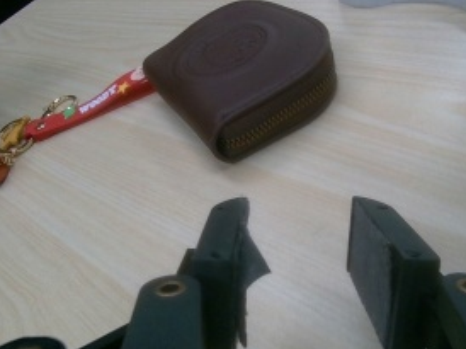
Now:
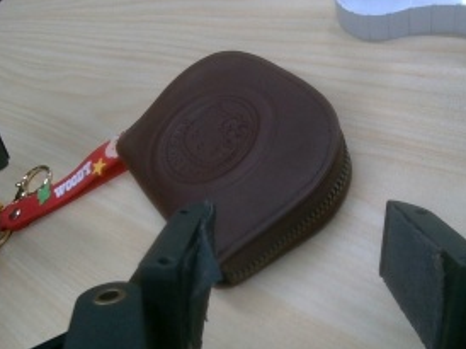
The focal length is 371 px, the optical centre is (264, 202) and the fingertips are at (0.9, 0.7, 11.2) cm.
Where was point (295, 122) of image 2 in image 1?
[295, 35]
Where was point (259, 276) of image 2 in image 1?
[252, 157]
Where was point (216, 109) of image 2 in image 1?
[232, 33]
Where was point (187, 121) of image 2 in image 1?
[207, 42]
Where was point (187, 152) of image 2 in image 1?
[205, 59]
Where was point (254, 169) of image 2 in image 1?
[258, 64]
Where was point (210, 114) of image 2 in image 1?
[226, 36]
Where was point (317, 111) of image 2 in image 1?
[313, 29]
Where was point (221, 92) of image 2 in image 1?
[237, 23]
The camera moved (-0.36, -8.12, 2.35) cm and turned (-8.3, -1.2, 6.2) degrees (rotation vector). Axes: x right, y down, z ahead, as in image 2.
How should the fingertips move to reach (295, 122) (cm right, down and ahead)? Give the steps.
Same point in image 1: (295, 35)
Lens distortion: small
With the camera's turn undone = (295, 35) rotated by (8.3, 1.2, -6.2) degrees = (283, -38)
Disparity in y = -38 - 122 = -160 px
Pixels from centre = -38 - 202 = -240 px
Depth = (focal length * move down - pixels from centre * move ahead) / disparity = (371 * (-8.12) - (-240) * 2.35) / (-160) = (-3012.52 - (-564)) / (-160) = -2448.52 / (-160) = 15.3 cm
Right of the camera = (x - centre x) * depth / focal length = (295 - 264) * 15.3 / 371 = 1.3 cm
Down from the camera = (y - centre y) * depth / focal length = (122 - 202) * 15.3 / 371 = -3.3 cm
Offset = (right, down, depth) - fingertips = (1.3, -3.3, 15.3) - (0.9, 0.7, 11.2) = (0.4, -4.0, 4.1) cm
Between the fingers? no
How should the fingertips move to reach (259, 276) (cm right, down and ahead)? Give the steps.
Same point in image 1: (252, 157)
Lens distortion: small
With the camera's turn undone = (252, 157) rotated by (8.3, 1.2, -6.2) degrees = (252, 102)
Disparity in y = 102 - 276 = -174 px
Pixels from centre = 102 - 202 = -100 px
Depth = (focal length * move down - pixels from centre * move ahead) / disparity = (371 * (-8.12) - (-100) * 2.35) / (-174) = (-3012.52 - (-235)) / (-174) = -2777.52 / (-174) = 16.0 cm
Right of the camera = (x - centre x) * depth / focal length = (259 - 264) * 16.0 / 371 = -0.2 cm
Down from the camera = (y - centre y) * depth / focal length = (276 - 202) * 16.0 / 371 = 3.2 cm
Offset = (right, down, depth) - fingertips = (-0.2, 3.2, 16.0) - (0.9, 0.7, 11.2) = (-1.1, 2.5, 4.8) cm
Between the fingers? no
